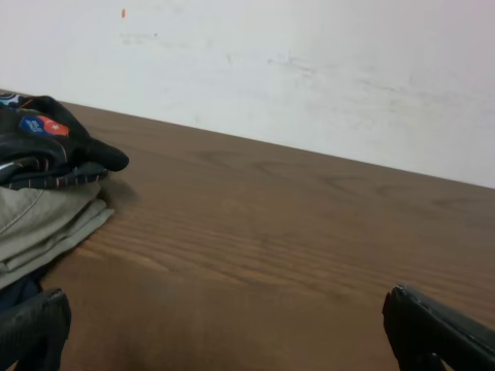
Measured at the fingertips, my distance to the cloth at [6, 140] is 25.1 cm.
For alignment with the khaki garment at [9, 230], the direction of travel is left.
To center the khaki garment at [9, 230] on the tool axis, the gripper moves 15.6 cm to the left and 6.1 cm down.
